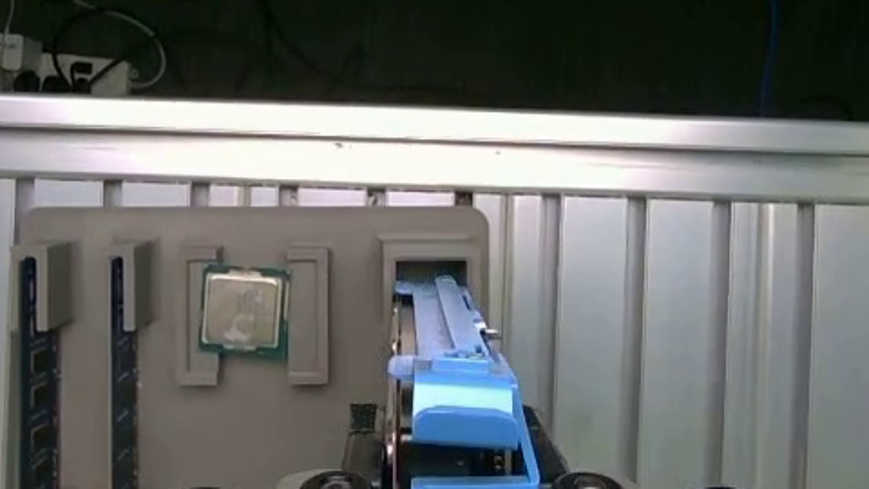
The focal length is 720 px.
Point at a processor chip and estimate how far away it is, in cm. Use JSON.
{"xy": [245, 299], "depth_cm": 30.4}
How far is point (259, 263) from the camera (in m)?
0.312
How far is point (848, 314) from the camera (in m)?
0.331
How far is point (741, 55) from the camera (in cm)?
117.0
